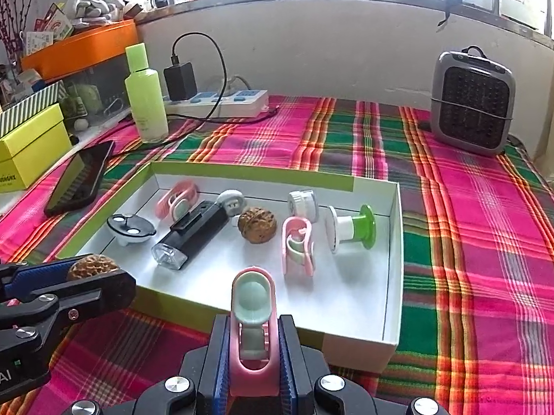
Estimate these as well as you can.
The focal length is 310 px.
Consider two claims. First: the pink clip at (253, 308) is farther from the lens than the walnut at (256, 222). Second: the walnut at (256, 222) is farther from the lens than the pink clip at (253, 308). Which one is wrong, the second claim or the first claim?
the first claim
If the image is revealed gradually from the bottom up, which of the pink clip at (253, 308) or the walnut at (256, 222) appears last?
the walnut
